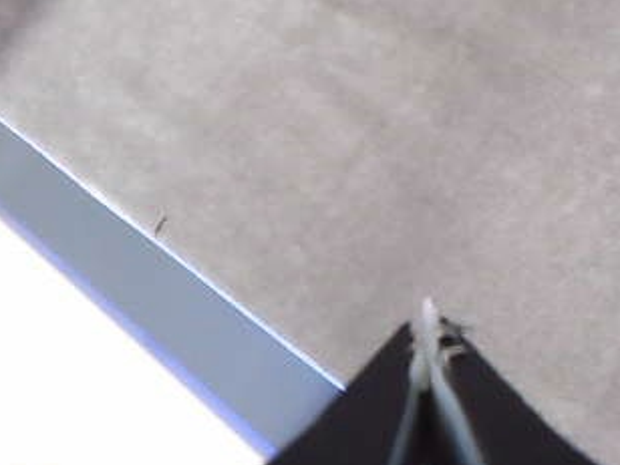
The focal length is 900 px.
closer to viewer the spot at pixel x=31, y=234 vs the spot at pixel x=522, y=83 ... The spot at pixel x=522, y=83.
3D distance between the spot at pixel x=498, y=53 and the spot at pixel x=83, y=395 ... 24.7 cm.
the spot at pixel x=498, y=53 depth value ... 38.6 cm.
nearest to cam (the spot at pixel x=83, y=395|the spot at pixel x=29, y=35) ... The spot at pixel x=83, y=395.
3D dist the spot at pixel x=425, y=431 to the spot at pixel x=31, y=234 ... 41.2 cm.
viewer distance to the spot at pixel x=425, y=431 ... 11.5 cm.
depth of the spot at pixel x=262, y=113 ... 43.6 cm.
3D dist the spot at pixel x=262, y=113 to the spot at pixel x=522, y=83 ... 12.7 cm.
